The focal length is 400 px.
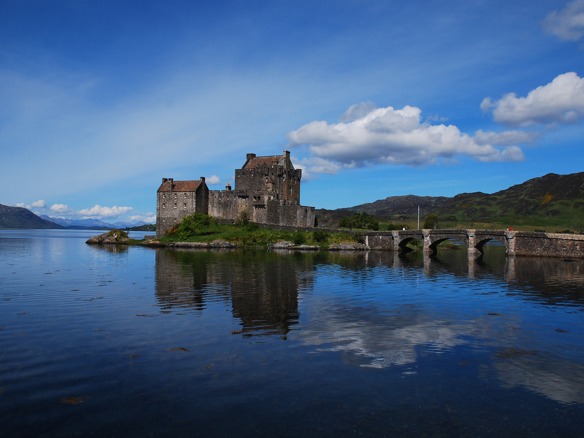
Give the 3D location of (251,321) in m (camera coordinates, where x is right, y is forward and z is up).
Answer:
(-1.71, 16.92, -4.38)

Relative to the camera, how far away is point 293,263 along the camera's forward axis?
44026 millimetres

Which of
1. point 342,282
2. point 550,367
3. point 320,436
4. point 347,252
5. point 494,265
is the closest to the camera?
point 320,436

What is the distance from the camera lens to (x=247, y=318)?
57.4ft

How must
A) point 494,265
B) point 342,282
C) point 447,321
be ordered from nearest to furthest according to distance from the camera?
1. point 447,321
2. point 342,282
3. point 494,265

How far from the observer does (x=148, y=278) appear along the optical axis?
30.5 meters

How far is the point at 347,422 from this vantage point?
8408 millimetres

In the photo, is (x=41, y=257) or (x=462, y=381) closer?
(x=462, y=381)

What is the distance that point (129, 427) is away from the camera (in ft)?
26.1

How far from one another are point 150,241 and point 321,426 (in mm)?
77440

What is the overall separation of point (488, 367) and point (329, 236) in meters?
66.3

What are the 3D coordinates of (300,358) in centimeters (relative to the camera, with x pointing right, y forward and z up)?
(27, 1216, -429)

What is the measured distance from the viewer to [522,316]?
19211 mm

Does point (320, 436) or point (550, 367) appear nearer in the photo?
point (320, 436)

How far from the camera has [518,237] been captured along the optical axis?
2488 inches

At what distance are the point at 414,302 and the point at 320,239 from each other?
54.8 m

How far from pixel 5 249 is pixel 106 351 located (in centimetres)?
6108

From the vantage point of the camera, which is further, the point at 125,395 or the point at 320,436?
the point at 125,395

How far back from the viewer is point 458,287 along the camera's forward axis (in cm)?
2886

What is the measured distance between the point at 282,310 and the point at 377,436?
450 inches

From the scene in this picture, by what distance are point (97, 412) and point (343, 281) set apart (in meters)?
23.5

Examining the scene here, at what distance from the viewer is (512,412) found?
29.8ft
